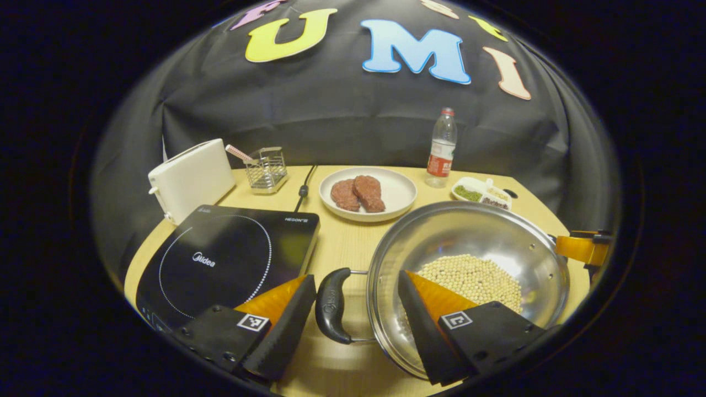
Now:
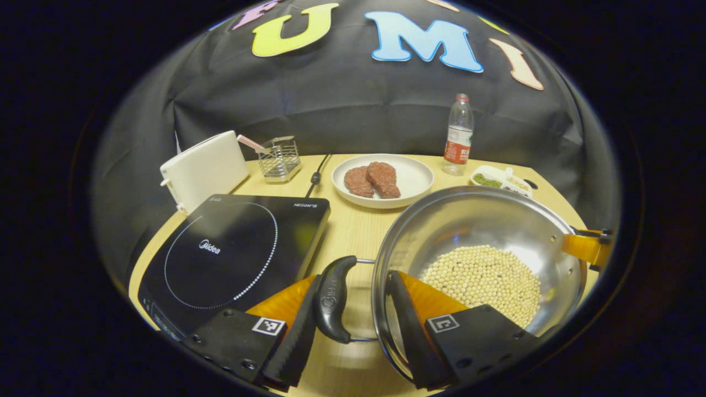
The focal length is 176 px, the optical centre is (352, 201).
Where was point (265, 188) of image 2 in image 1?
[252, 200]
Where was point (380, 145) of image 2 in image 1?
[364, 157]
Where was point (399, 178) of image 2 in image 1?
[384, 192]
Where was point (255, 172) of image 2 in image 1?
[242, 182]
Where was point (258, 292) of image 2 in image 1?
hidden
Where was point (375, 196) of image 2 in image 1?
[361, 210]
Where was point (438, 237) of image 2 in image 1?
[422, 249]
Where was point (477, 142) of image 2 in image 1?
[459, 154]
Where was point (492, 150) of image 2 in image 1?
[474, 161]
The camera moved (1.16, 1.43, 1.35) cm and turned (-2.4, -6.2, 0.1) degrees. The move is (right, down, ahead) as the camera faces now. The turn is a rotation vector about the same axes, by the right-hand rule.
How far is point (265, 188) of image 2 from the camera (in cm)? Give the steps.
Match in image 1: (252, 200)
Lens distortion: too large to triangulate
Depth ≈ 41.2 cm
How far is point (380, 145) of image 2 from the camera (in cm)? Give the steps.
Match in image 1: (364, 157)
Lens distortion: too large to triangulate
Depth ≈ 52.4 cm
